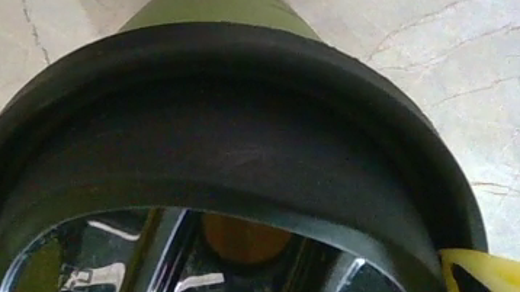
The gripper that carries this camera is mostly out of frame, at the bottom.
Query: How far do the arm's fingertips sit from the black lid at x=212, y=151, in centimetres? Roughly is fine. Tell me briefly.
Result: Approximately 3 cm.
